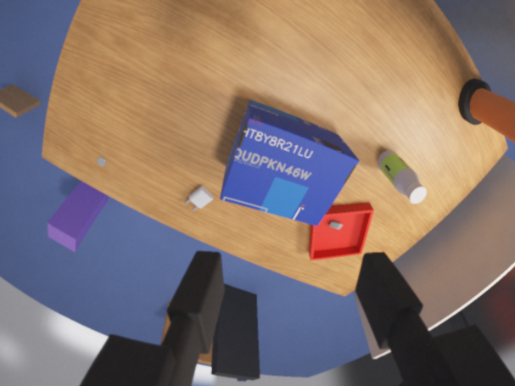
### Compute the left/right, up/down and forward/back components of the move to the coin, in the hand frame. No need to be exact. Spell it out.
Twelve inches left / zero inches up / eleven inches forward.

### To get my fingers lined up with the tray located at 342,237, which way and how far do I move sideways? No need to be exact. Spell it out.
Six inches right.

### What's the spacing between the jaw tips and the box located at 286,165? No need to be exact. Spell it out.
Eight inches.

### how far forward must the claw go to be level with the plug located at 335,224
No need to be exact. Spell it out.
Thirteen inches.

### how far left or right do the fingers have to go to be in line with the bottle
No need to be exact. Spell it out.
Seven inches right.

